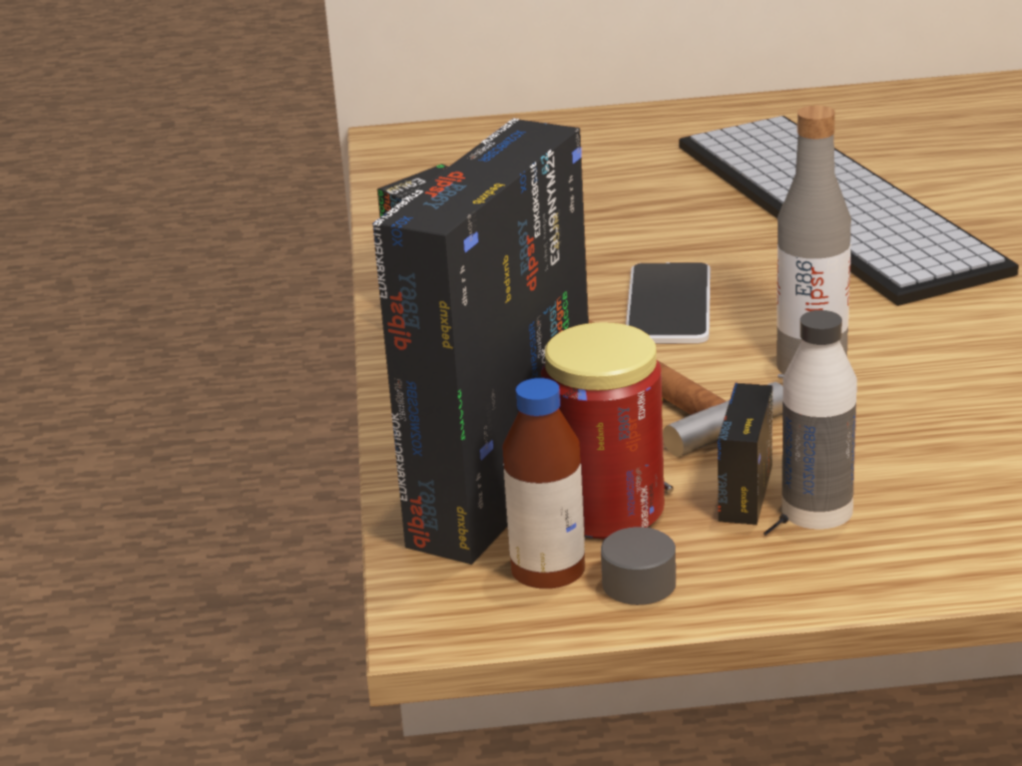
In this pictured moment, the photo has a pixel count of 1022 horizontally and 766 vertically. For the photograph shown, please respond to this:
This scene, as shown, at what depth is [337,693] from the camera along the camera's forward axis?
2.762 metres

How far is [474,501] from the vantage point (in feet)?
4.719

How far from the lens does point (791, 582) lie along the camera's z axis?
1.412 m

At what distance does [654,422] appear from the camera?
4.732 feet

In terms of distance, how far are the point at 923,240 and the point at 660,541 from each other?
1.915 ft

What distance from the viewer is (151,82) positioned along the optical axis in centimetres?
502.5

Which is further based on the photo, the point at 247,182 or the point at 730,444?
the point at 247,182

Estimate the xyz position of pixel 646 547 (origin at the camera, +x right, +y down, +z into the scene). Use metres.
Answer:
(0.096, 0.117, 1.403)

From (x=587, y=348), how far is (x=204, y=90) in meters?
3.676

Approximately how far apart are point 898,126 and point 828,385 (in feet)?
2.674

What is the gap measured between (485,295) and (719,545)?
0.849ft

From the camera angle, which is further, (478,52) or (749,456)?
(478,52)

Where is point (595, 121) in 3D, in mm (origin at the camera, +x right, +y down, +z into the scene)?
(95, -295, 2219)

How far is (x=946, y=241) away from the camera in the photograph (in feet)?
6.080

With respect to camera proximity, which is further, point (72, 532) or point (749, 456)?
point (72, 532)

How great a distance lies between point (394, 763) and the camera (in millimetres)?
2623

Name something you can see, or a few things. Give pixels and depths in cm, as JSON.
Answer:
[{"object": "box", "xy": [745, 454], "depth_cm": 145.1}, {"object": "jar", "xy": [612, 421], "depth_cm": 142.0}]

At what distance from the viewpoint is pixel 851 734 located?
2.620m
